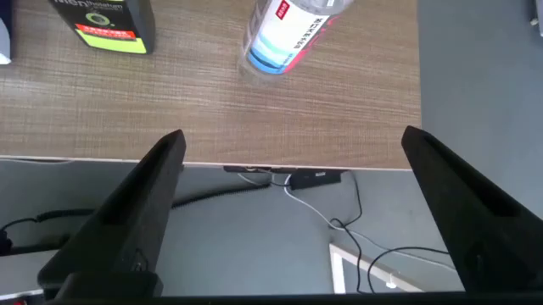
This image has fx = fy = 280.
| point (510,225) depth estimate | 7.0 cm |
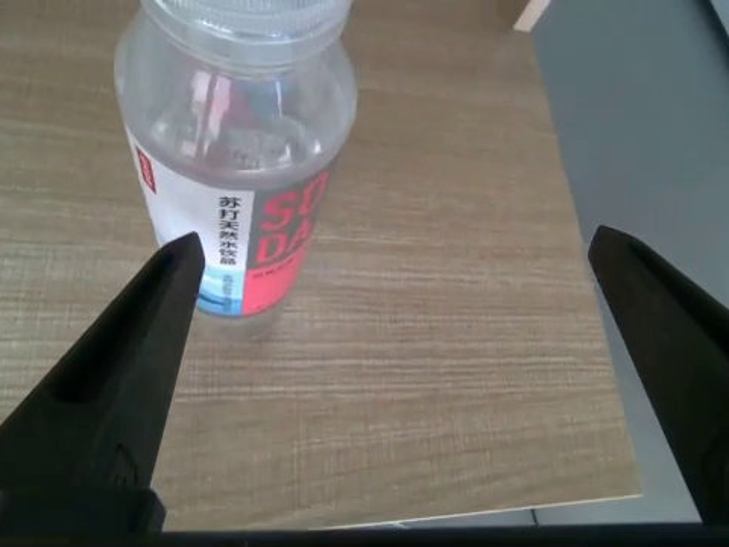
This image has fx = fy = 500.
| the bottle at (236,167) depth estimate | 10.8 cm |
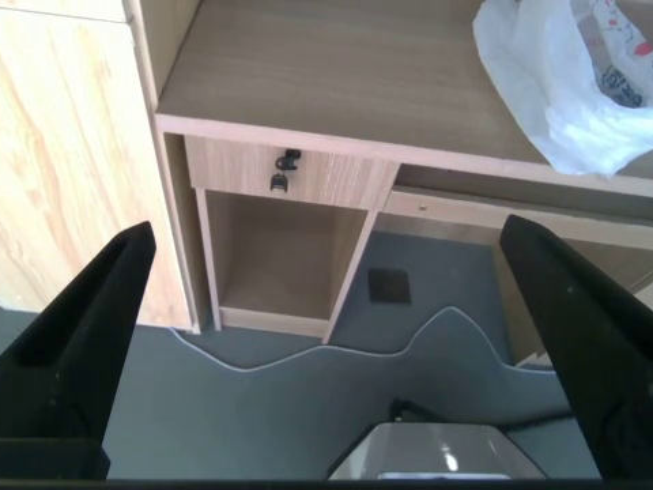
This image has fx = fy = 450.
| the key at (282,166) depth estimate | 61.0 cm |
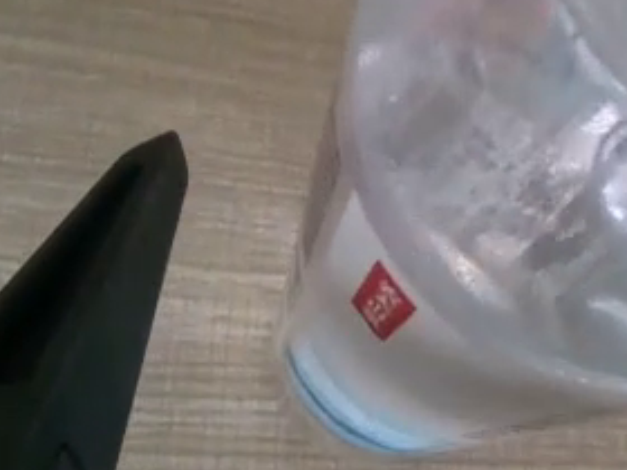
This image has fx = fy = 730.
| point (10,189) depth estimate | 21.4 cm |
